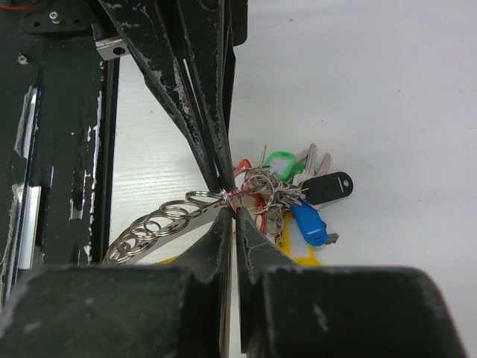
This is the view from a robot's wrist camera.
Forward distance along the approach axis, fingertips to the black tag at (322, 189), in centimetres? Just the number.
6.2
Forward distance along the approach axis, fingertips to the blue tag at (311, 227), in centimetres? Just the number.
3.1
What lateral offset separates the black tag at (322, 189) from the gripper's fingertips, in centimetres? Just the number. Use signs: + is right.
+7.0
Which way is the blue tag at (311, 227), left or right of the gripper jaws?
right
